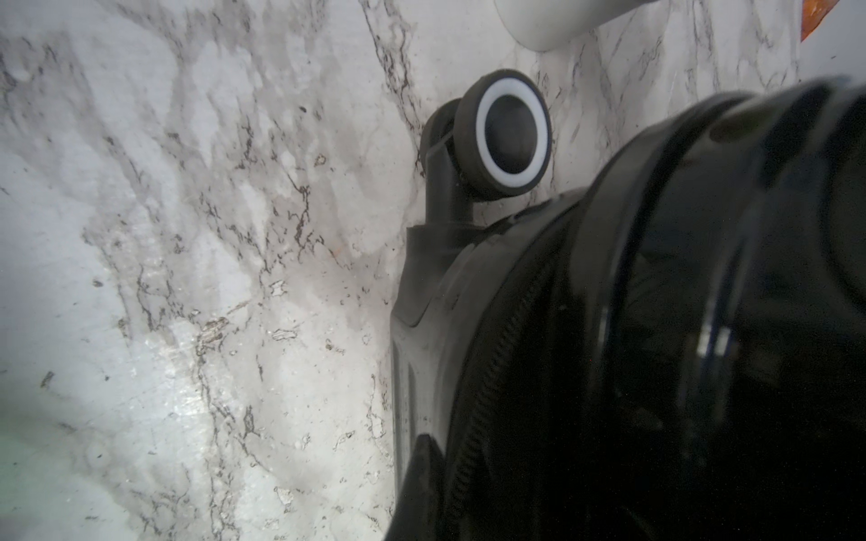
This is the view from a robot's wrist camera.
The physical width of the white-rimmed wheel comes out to 4.6 cm.
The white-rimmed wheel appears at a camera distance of 13.5 cm.
